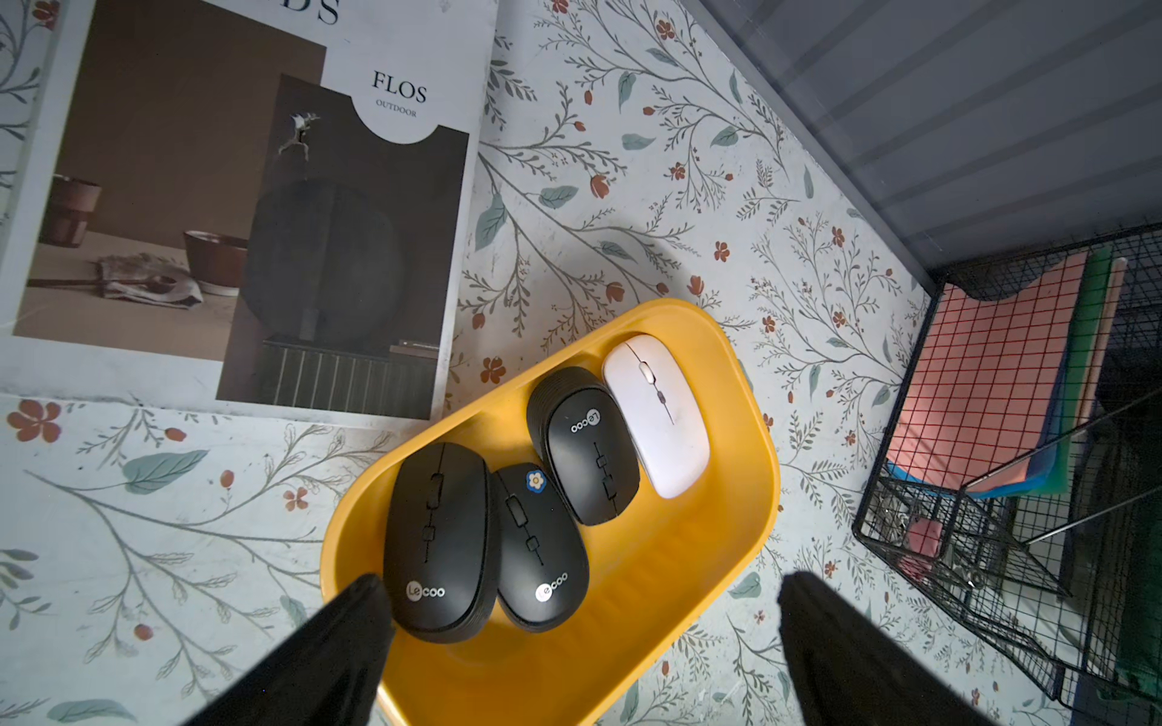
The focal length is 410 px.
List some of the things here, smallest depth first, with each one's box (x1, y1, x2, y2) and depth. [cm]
- magazine: [0, 0, 497, 428], 19.2 cm
- black computer mouse: [383, 443, 501, 643], 20.8 cm
- black computer mouse: [494, 463, 589, 632], 23.5 cm
- black computer mouse: [527, 367, 640, 526], 25.0 cm
- yellow plastic tray: [321, 299, 780, 726], 27.6 cm
- white computer mouse: [603, 335, 710, 499], 28.3 cm
- pink paper: [889, 252, 1086, 492], 36.6 cm

